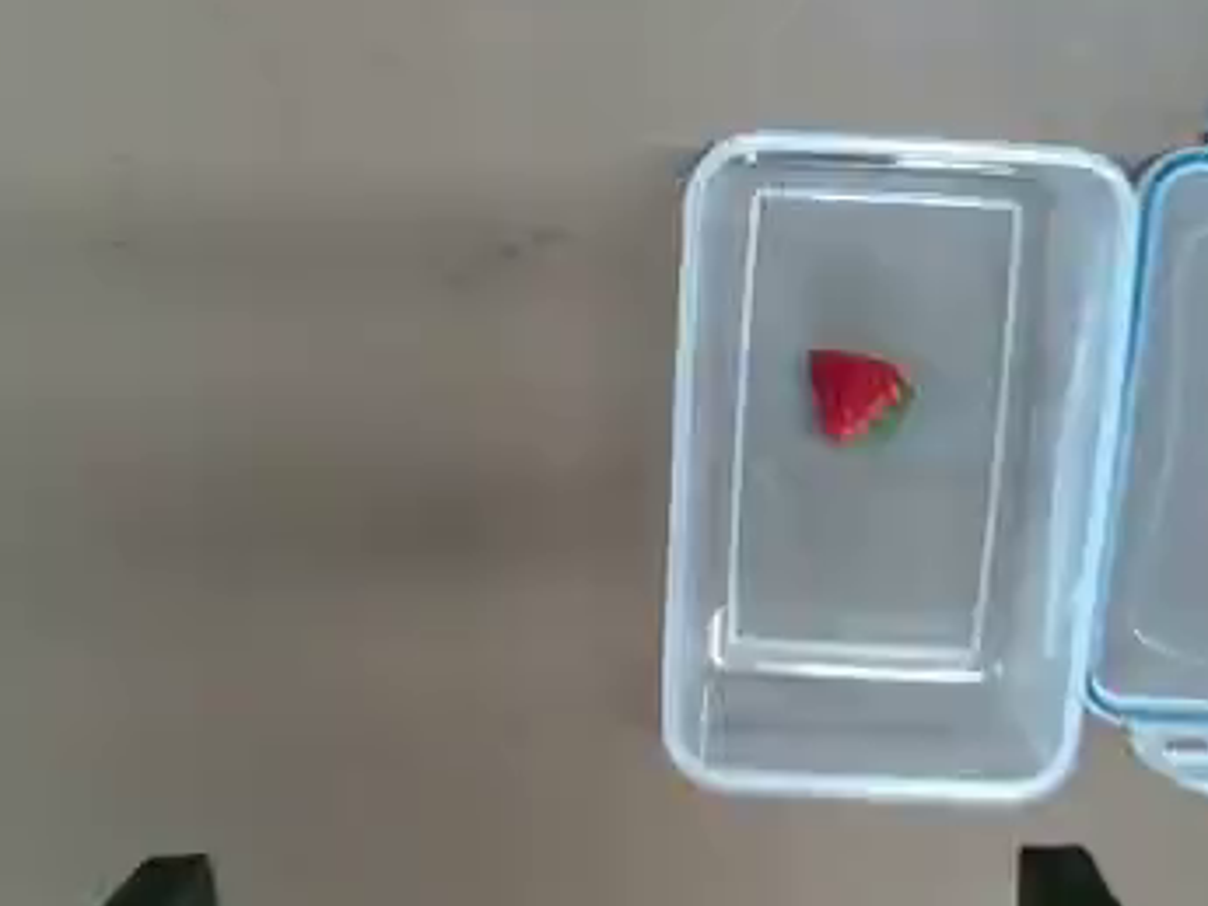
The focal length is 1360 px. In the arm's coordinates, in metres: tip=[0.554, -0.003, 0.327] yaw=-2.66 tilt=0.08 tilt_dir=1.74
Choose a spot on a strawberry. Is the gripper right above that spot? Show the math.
Strawberry: pixel (859, 397)
Going straight down, the gripper lands at: (707, 356)
Offset right in the image ~ 0.053 m
Offset up in the image ~ -0.012 m
Image right, in the arm's axes = (cos(yaw), sin(yaw)) = (cos(-2.66), sin(-2.66)) = (-0.886, -0.463)
Image up, in the arm's axes = (-sin(yaw), cos(yaw)) = (0.463, -0.886)
Move = offset right * image right + offset up * image up = 0.053 * (-0.886, -0.463) + (-0.012) * (0.463, -0.886) = (-0.053, -0.014) m
New position = tip + move = (0.554, -0.003) + (-0.053, -0.014) = (0.501, -0.017) m
Length of the move = sqrt((-0.053)**2 + (-0.014)**2) = 0.055 m
Lined up (within 0.02 m)? 0.055 >= 0.02, so no
